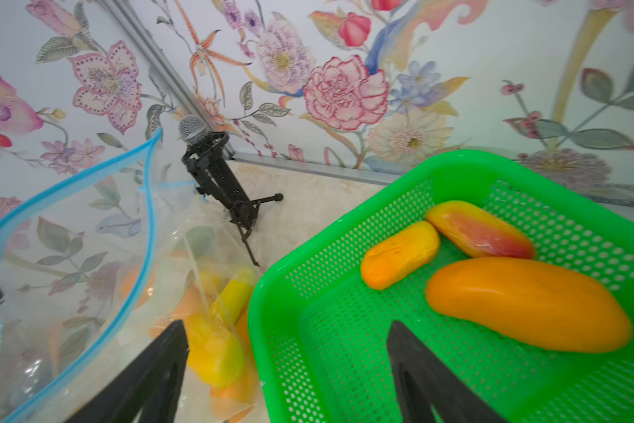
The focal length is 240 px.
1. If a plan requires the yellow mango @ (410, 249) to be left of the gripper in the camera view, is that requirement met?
no
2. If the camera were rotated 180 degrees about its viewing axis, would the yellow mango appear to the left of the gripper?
yes
